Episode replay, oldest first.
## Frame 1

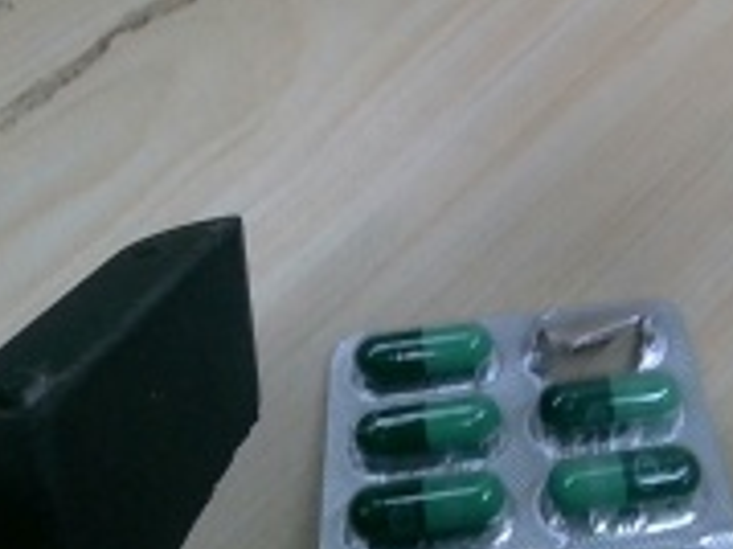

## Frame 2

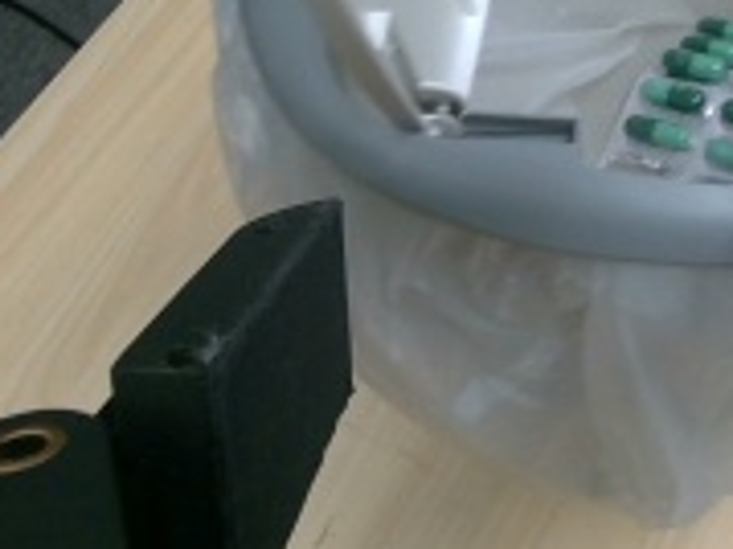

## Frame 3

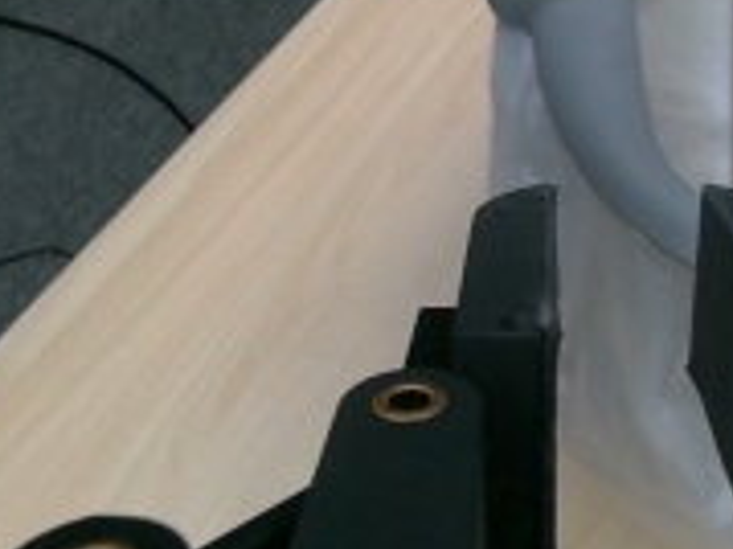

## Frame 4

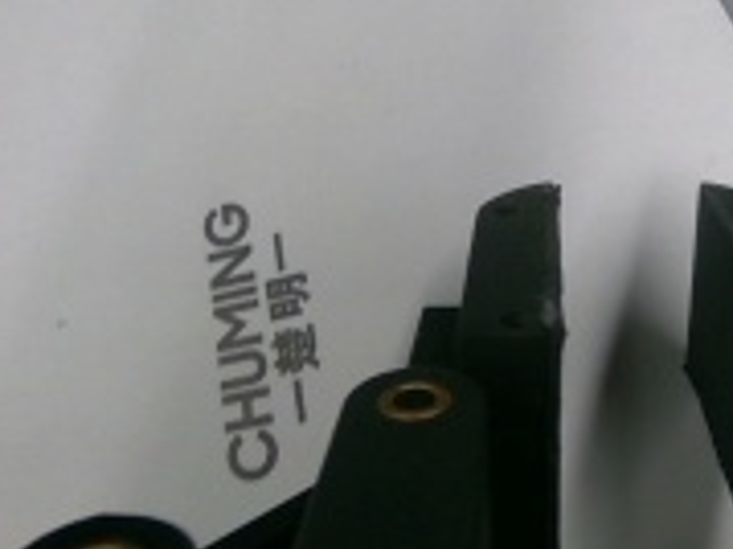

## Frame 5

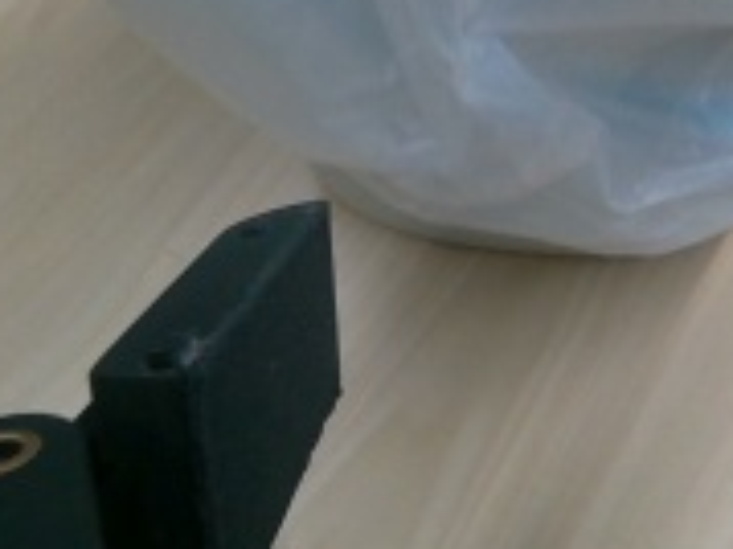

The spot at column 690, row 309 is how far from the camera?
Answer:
29.3 cm
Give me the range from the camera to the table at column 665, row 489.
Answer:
27.0 cm
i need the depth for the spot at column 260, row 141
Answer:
35.5 cm
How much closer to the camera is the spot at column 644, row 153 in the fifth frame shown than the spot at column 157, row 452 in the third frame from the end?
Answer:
21.8 cm
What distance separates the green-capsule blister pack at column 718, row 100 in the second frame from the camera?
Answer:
25.3 cm
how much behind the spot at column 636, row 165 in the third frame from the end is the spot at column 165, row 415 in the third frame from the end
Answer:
27.8 cm
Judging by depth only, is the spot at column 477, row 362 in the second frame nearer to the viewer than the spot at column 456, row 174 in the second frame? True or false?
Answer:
False
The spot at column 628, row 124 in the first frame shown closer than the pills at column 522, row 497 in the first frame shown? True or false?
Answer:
False
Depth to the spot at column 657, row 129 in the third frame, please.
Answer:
16.0 cm
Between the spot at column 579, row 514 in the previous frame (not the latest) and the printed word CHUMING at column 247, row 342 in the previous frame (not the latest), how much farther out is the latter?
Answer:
3.3 cm
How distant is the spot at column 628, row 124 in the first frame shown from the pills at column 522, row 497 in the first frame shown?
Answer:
7.2 cm
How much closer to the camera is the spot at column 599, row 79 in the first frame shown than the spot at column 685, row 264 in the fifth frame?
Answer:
13.8 cm
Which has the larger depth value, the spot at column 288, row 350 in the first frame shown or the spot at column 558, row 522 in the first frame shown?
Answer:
The spot at column 288, row 350 in the first frame shown
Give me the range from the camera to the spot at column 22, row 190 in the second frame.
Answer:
48.3 cm
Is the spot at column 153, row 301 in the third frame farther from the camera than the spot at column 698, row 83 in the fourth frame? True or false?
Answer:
True
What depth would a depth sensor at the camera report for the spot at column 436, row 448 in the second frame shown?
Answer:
39.1 cm
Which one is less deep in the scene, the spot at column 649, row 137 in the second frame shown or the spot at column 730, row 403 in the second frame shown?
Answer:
The spot at column 730, row 403 in the second frame shown
